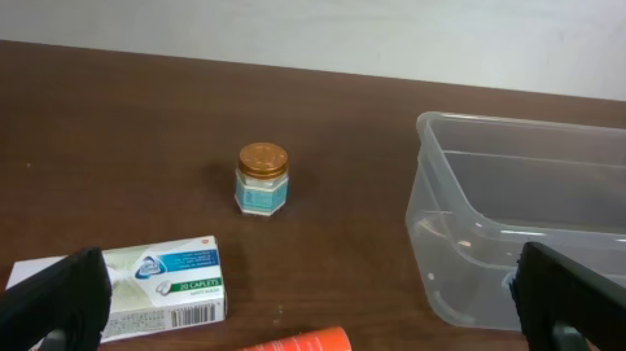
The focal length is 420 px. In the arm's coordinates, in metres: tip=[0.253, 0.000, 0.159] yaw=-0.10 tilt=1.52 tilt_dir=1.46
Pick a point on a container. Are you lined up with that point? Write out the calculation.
Container: pixel (595, 191)
Spot straight below the gripper: below the image
Gap right in the image ≈ 0.267 m
Gap up in the image ≈ 0.225 m
Image right, in the arm's axes = (cos(yaw), sin(yaw)) = (cos(-0.10), sin(-0.10)) = (0.995, -0.100)
Image up, in the arm's axes = (-sin(yaw), cos(yaw)) = (0.100, 0.995)
Move = gap right × image right + gap up × image up = 0.267 × (0.995, -0.100) + 0.225 × (0.100, 0.995) = (0.288, 0.197) m
Target = tip + move = (0.253, 0.000) + (0.288, 0.197) = (0.541, 0.197) m
Length of the move = √(0.288² + 0.197²) = 0.349 m
Lined up (within 0.02 m)? 0.349 ≥ 0.02, so no
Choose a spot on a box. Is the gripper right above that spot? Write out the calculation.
Box: pixel (166, 273)
Spot straight below the gripper: below the image
Gap right in the image ≈ -0.074 m
Gap up in the image ≈ 0.113 m
Image right, in the arm's axes = (cos(yaw), sin(yaw)) = (cos(-0.10), sin(-0.10)) = (0.995, -0.100)
Image up, in the arm's axes = (-sin(yaw), cos(yaw)) = (0.100, 0.995)
Move = gap right × image right + gap up × image up = -0.074 × (0.995, -0.100) + 0.113 × (0.100, 0.995) = (-0.062, 0.120) m
Target = tip + move = (0.253, 0.000) + (-0.062, 0.120) = (0.191, 0.120) m
Length of the move = √((-0.062)² + 0.120²) = 0.135 m
Lined up (within 0.02 m)? 0.135 ≥ 0.02, so no
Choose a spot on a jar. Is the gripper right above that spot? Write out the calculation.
Jar: pixel (265, 158)
Spot straight below the gripper: below the image
Gap right in the image ≈ -0.024 m
Gap up in the image ≈ 0.214 m
Image right, in the arm's axes = (cos(yaw), sin(yaw)) = (cos(-0.10), sin(-0.10)) = (0.995, -0.100)
Image up, in the arm's axes = (-sin(yaw), cos(yaw)) = (0.100, 0.995)
Move = gap right × image right + gap up × image up = -0.024 × (0.995, -0.100) + 0.214 × (0.100, 0.995) = (-0.002, 0.215) m
Target = tip + move = (0.253, 0.000) + (-0.002, 0.215) = (0.251, 0.215) m
Length of the move = √((-0.002)² + 0.215²) = 0.215 m
Lined up (within 0.02 m)? 0.215 ≥ 0.02, so no
